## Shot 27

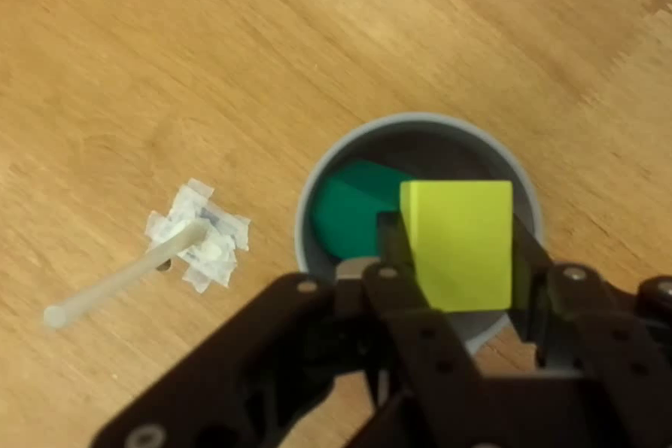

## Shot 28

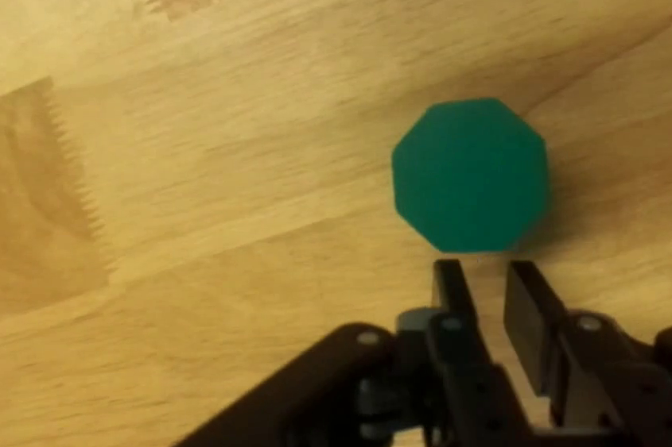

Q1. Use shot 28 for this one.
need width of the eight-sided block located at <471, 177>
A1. Approx. 38 mm.

